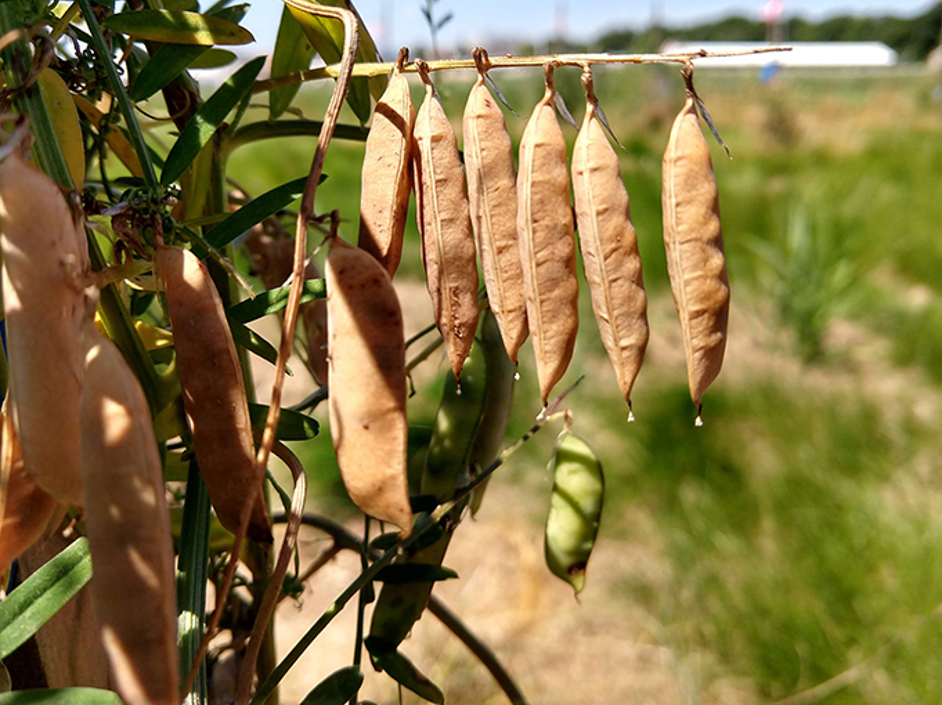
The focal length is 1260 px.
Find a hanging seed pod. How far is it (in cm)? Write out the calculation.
Position in the image: (42, 324)
Edges: (17, 152), (61, 501)
Apparent span = √((61 - 17)² + (501 - 152)²) = 352 px
Physical span ≈ 2.9 cm
Distance from the camera = focal length × physical span / apparent span = 1260 × 2.9 / 352 = 10.4 cm
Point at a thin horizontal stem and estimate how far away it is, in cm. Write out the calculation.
Position in the image: (509, 62)
Edges: (252, 87), (787, 50)
Apparent span = √((787 - 252)² + (87 - 50)²) = 536 px
Physical span ≈ 5.5 cm
Distance from the camera = focal length × physical span / apparent span = 1260 × 5.5 / 536 = 12.9 cm
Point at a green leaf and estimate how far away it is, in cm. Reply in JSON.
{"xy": [21, 613], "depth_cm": 12.7}
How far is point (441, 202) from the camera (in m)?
0.124
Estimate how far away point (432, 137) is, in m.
0.124
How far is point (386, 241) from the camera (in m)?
0.124
